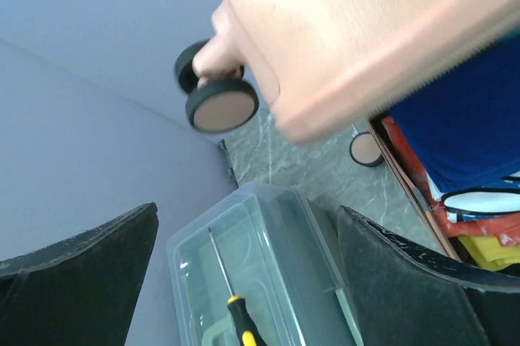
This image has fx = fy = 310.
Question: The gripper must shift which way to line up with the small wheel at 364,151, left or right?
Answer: right

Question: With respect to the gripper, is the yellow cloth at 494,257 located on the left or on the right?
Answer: right

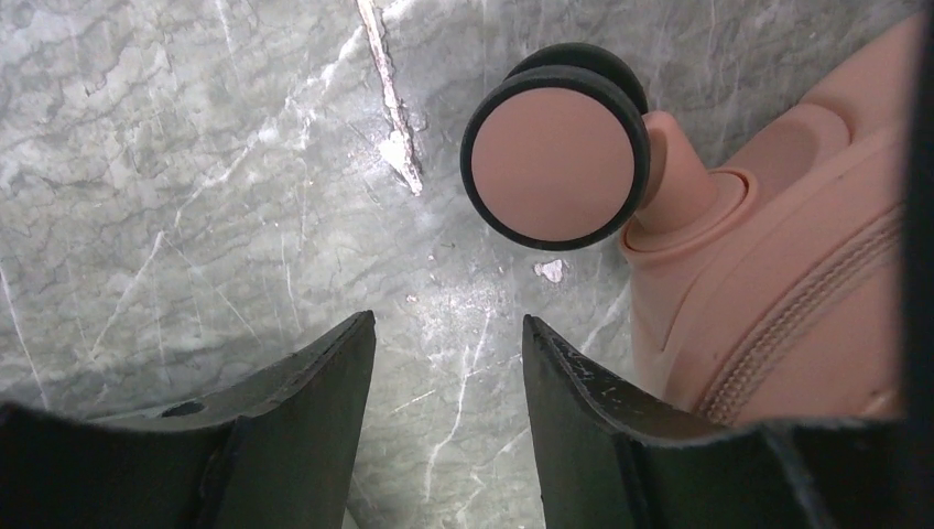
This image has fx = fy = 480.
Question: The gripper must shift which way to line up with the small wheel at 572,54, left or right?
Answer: right

